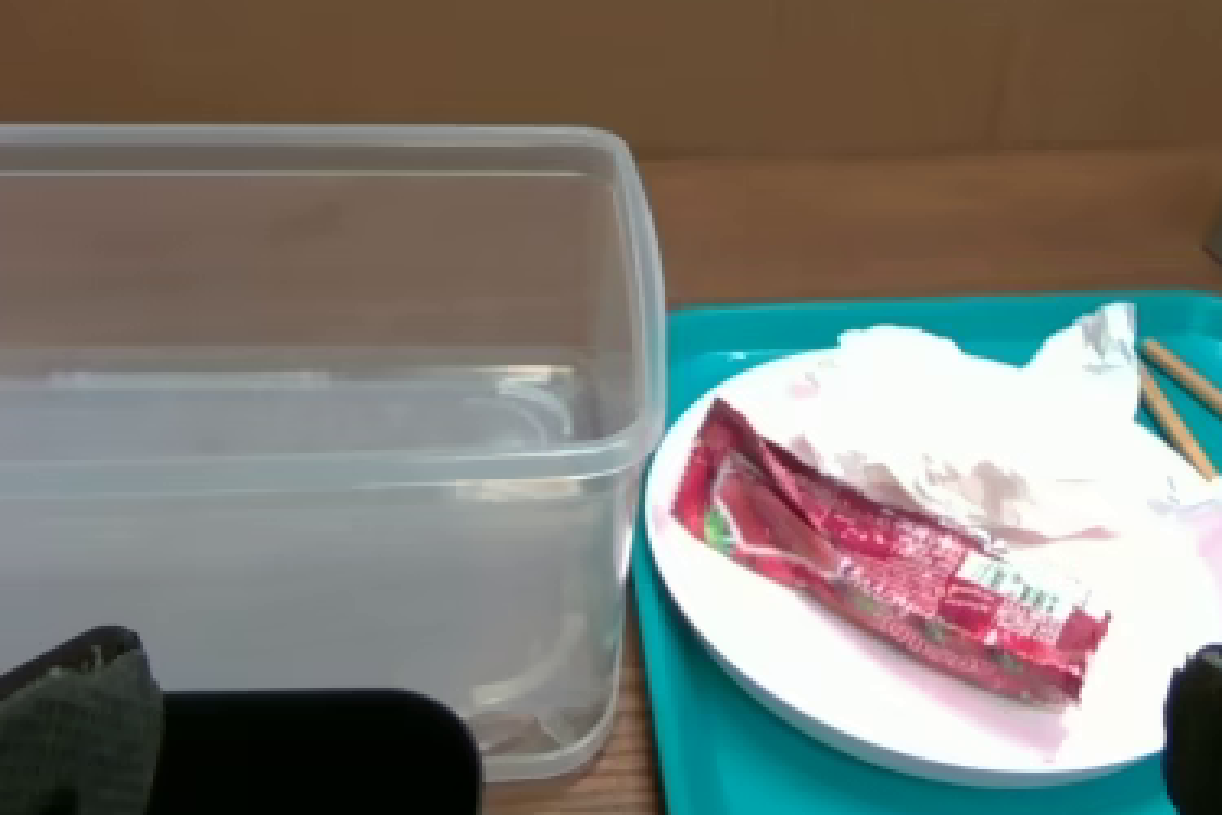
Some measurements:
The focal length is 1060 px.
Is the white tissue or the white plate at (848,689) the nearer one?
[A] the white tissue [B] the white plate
B
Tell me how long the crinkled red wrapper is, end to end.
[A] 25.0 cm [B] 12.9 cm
B
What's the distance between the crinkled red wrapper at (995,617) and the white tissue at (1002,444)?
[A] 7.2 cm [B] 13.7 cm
A
